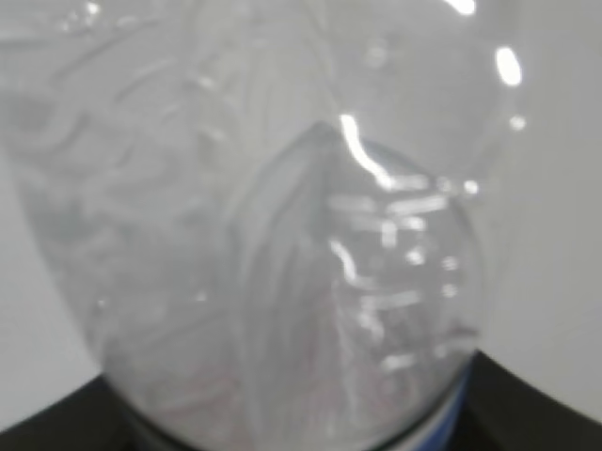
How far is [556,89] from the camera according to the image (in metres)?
0.285

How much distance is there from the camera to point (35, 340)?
0.726 feet

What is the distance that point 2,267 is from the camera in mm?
227

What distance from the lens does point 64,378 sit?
21.5 centimetres

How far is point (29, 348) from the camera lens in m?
0.222

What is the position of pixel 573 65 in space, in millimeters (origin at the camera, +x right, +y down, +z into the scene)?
(161, -85, 278)

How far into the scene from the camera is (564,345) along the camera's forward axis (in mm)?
231

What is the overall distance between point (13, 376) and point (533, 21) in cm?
35.6

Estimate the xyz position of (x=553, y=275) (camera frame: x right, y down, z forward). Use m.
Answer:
(0.131, 0.036, 0.245)

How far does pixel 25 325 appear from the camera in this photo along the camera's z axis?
223 mm

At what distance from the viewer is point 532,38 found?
298 mm

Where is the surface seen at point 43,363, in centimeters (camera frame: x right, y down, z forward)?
(-12.1, 7.3, 21.7)

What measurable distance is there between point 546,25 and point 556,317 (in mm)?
185

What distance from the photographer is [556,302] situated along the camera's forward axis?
0.237m
